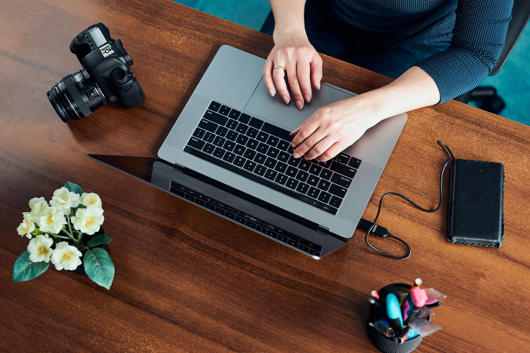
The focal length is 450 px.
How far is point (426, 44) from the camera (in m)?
0.92
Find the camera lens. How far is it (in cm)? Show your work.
Pixel: (75, 96)
Opposite edges: (50, 102), (100, 91)
Span in the image = √((100 - 50)² + (102 - 91)²) = 51 px
True span ≈ 8.0 cm
Depth = focal length · true span / span in the image = 450 · 8.0 / 51 = 70.6 cm
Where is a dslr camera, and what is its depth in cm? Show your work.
Pixel: (96, 76)
Opposite edges: (65, 122), (120, 40)
Span in the image = √((120 - 65)² + (122 - 40)²) = 99 px
True span ≈ 15.3 cm
Depth = focal length · true span / span in the image = 450 · 15.3 / 99 = 69.5 cm
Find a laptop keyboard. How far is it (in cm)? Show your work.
Pixel: (269, 158)
Opposite edges: (196, 126), (346, 191)
Span in the image = √((346 - 196)² + (191 - 126)²) = 163 px
True span ≈ 25.6 cm
Depth = focal length · true span / span in the image = 450 · 25.6 / 163 = 70.7 cm
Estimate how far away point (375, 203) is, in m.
0.69
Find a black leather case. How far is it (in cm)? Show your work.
Pixel: (476, 203)
Opposite edges: (476, 160), (477, 245)
Span in the image = √((477 - 476)² + (245 - 160)²) = 85 px
True span ≈ 12.7 cm
Depth = focal length · true span / span in the image = 450 · 12.7 / 85 = 67.2 cm
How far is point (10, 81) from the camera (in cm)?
76.3
